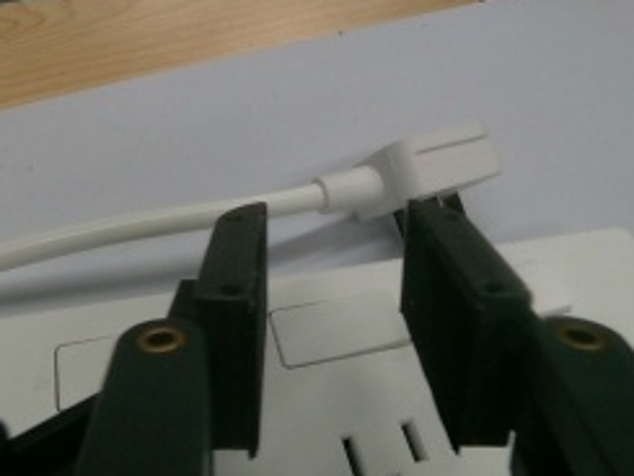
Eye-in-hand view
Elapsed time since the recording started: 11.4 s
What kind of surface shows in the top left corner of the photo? A light brown surface with a wood grain shows there.
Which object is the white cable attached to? A white plug
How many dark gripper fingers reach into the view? Two
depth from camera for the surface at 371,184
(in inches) About 6.1 inches
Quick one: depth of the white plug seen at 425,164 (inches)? About 5.9 inches
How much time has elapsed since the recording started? 11.4 seconds have elapsed since the recording started.
